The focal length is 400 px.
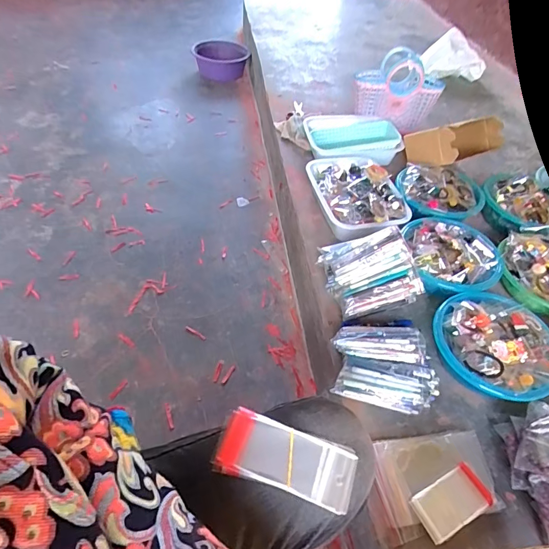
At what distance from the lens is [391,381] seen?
69.2 cm

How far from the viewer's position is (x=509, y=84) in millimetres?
1741

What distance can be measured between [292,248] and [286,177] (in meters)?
0.234

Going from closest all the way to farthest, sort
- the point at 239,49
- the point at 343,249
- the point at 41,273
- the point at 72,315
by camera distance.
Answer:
1. the point at 343,249
2. the point at 72,315
3. the point at 41,273
4. the point at 239,49

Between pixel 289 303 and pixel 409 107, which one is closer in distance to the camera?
pixel 289 303

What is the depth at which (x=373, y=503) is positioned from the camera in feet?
1.994

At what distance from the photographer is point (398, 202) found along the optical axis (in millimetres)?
968

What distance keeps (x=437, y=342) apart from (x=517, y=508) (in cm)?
28.1

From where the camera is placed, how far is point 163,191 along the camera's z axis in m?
1.330

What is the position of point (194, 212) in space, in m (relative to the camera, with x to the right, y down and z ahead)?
(-0.259, -0.200, 1.291)

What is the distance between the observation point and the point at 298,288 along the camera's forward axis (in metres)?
1.014

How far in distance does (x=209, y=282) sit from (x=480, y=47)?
178.2cm

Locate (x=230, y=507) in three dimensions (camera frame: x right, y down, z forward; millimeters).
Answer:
(-40, 212, 361)

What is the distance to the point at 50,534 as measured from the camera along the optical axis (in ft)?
0.631

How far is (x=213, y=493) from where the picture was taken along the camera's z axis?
1.200 ft

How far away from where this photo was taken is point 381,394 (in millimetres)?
691

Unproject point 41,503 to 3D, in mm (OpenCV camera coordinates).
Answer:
(-114, 112, 196)

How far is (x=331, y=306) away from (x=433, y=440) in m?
0.311

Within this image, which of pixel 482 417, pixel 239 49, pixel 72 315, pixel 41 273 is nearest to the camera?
pixel 482 417

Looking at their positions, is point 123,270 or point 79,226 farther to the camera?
point 79,226

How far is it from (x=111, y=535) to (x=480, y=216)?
108.6cm

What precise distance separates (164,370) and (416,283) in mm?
596

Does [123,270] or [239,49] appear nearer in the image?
[123,270]
